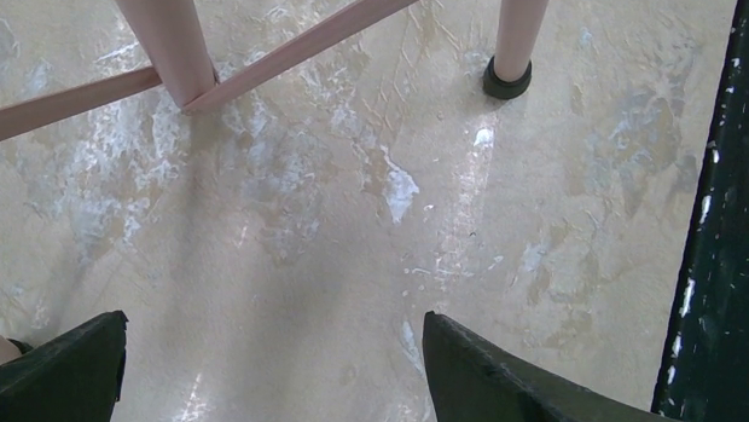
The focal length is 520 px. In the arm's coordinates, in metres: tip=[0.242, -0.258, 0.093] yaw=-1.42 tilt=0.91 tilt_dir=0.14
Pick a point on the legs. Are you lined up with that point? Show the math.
Legs: at (155, 17)
Spot straight below the gripper: (276, 306)
Offset right in the picture ≈ -0.031 m
Offset up in the picture ≈ 0.080 m
Picture right, in the arm's axes = (cos(yaw), sin(yaw)) = (cos(-1.42), sin(-1.42)) = (0.150, -0.989)
Picture up, in the arm's axes = (-sin(yaw), cos(yaw)) = (0.989, 0.150)
Move = offset right · picture right + offset up · picture up = -0.031 · (0.150, -0.989) + 0.080 · (0.989, 0.150) = (0.074, 0.043) m
New position = tip + move = (0.242, -0.258) + (0.074, 0.043) = (0.316, -0.215) m
Distance to move = √(0.074² + 0.043²) = 0.086 m
Lined up (within 0.02 m)? 0.086 ≥ 0.02, so no
